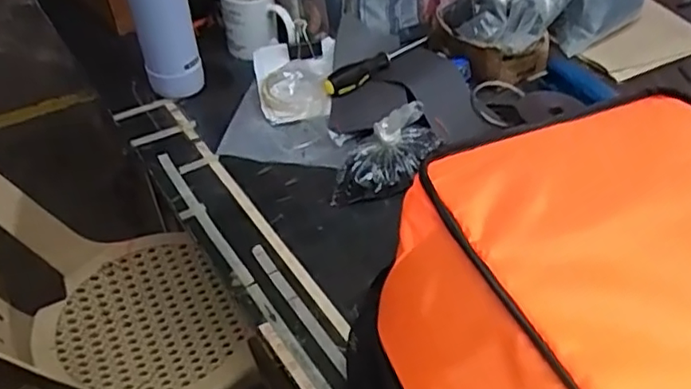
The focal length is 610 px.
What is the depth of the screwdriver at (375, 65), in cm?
89.5
